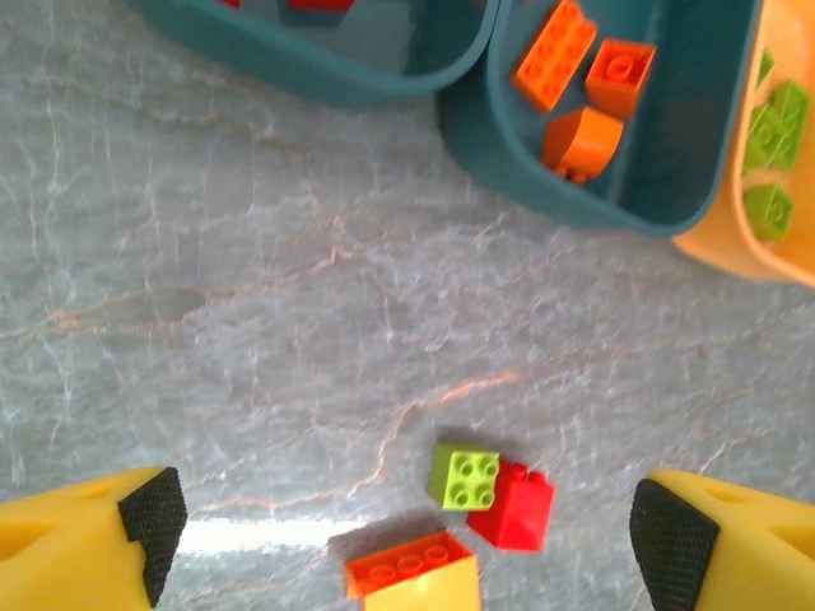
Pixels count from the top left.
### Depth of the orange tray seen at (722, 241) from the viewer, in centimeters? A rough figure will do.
31 centimeters.

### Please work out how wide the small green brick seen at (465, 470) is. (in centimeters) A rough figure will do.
4 centimeters.

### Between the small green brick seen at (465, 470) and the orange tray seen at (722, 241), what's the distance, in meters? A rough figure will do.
0.22 meters.

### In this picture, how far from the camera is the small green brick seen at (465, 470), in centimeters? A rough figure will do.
27 centimeters.

